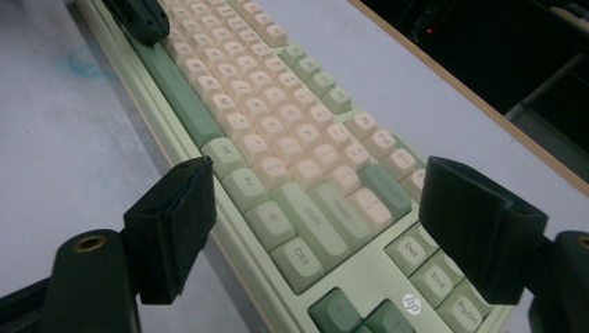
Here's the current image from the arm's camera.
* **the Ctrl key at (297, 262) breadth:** 1.7 cm.
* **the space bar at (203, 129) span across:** 1.6 cm.
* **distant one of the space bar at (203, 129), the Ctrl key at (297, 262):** The space bar.
